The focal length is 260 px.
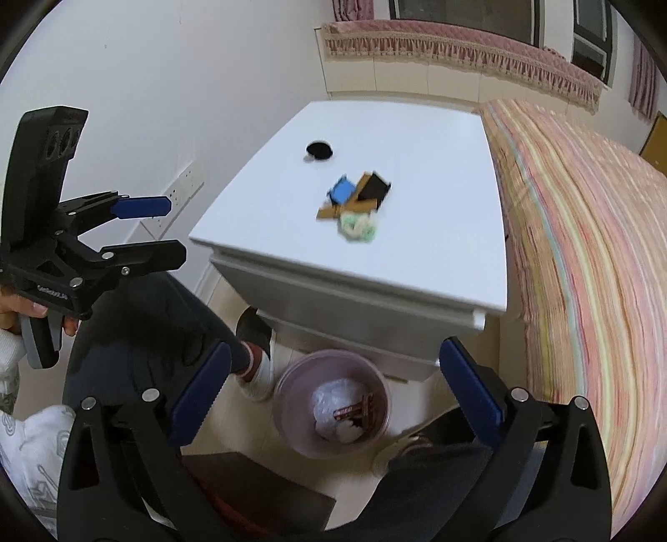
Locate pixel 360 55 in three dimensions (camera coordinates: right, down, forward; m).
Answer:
(0.175, -1.335, 1.172)

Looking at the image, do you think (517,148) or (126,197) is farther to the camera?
(517,148)

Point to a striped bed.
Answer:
[584,234]

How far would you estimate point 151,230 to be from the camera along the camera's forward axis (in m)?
0.55

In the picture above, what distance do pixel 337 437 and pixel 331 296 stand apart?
419 mm

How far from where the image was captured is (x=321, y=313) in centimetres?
33.2

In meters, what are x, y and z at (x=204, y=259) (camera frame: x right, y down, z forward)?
(-0.432, -0.037, 0.790)

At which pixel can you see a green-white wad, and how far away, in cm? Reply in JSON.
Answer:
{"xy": [359, 225], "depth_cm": 22.2}

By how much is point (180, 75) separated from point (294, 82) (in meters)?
0.76

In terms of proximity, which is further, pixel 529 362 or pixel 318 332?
pixel 318 332

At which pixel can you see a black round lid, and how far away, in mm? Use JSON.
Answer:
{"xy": [319, 149], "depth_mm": 304}

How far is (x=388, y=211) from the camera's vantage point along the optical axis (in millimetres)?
249

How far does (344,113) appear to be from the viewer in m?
0.40

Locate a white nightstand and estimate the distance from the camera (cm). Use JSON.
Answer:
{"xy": [409, 267], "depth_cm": 21.0}

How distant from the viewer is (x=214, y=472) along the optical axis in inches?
12.43

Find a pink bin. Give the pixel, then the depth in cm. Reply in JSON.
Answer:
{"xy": [334, 407], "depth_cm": 56.6}

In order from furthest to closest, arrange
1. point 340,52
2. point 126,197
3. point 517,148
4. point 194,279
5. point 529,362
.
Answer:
1. point 340,52
2. point 194,279
3. point 517,148
4. point 529,362
5. point 126,197

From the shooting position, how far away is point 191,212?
0.69m

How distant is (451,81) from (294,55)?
0.95 m

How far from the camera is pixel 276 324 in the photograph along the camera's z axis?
0.48 meters

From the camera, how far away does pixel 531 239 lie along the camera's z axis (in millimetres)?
358

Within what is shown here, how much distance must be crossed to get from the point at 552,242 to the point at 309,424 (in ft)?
2.04
